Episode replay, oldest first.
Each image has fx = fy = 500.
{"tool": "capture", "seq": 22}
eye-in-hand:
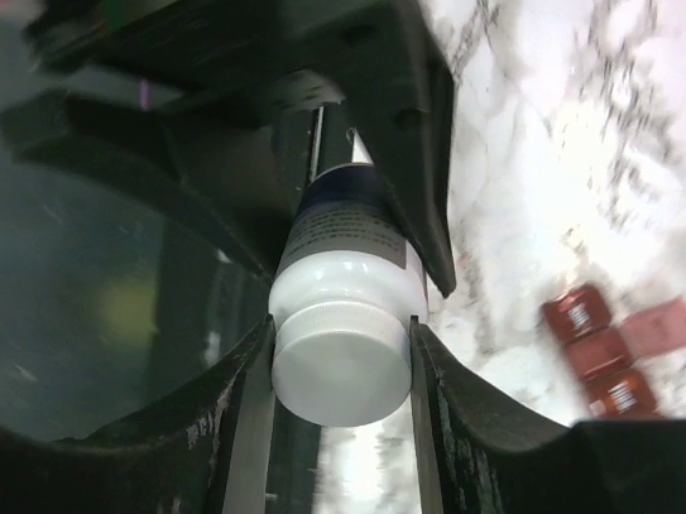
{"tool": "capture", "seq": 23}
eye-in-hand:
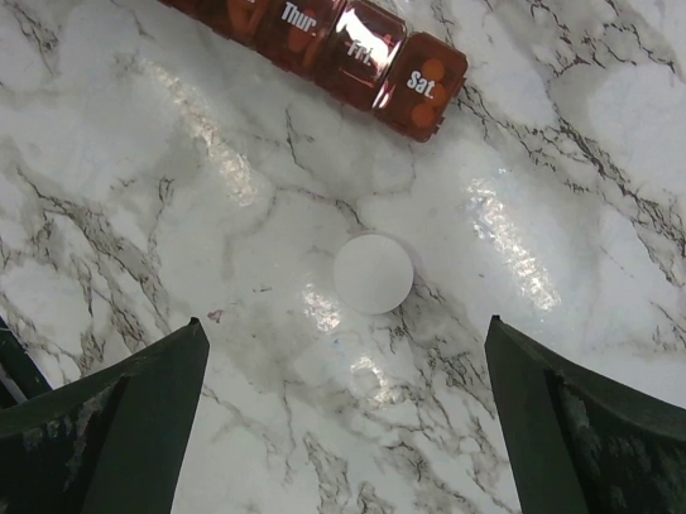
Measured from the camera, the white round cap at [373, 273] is 24 centimetres away.
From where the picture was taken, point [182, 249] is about 26 centimetres away.
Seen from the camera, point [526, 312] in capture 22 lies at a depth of 34 centimetres.
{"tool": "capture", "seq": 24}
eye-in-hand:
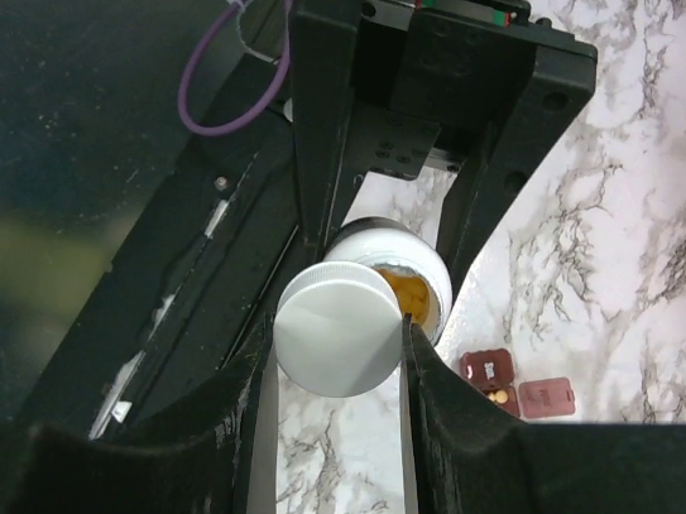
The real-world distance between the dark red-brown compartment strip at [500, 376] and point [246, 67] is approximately 37 centimetres.
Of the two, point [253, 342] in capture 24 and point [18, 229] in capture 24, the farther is point [18, 229] in capture 24.
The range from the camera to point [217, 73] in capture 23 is 24 centimetres.
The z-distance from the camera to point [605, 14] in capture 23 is 21 centimetres.
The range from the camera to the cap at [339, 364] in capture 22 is 13 centimetres.
